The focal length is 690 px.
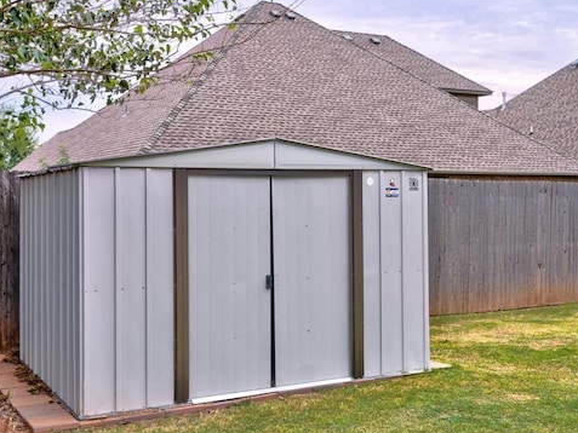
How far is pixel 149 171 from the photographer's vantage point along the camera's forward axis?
536 cm

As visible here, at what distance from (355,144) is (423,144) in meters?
1.72

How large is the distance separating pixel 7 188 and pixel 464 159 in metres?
10.00

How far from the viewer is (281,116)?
46.0 feet

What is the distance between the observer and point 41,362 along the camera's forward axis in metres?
6.16

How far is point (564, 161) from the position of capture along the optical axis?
1624 cm

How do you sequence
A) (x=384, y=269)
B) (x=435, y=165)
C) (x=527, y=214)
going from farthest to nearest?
(x=435, y=165) > (x=527, y=214) > (x=384, y=269)

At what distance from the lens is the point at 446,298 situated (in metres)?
10.2

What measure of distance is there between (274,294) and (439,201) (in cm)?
486

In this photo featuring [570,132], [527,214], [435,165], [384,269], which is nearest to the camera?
[384,269]

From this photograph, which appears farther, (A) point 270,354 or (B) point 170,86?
(B) point 170,86

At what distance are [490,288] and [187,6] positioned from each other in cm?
659

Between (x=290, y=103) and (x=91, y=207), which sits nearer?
(x=91, y=207)

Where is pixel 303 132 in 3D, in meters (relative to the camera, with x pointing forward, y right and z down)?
(13.83, 0.29, -1.70)

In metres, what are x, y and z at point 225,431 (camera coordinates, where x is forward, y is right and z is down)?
(4.84, -0.45, 1.53)

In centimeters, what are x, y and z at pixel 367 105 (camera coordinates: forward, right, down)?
(1565, 178, -252)

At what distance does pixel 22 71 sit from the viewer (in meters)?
6.30

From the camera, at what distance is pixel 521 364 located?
6.94m

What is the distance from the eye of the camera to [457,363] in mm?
7009

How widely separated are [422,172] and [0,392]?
4301 millimetres

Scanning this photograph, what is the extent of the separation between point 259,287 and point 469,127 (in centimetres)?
1173

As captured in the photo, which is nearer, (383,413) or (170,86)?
(383,413)

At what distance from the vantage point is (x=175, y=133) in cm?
1259
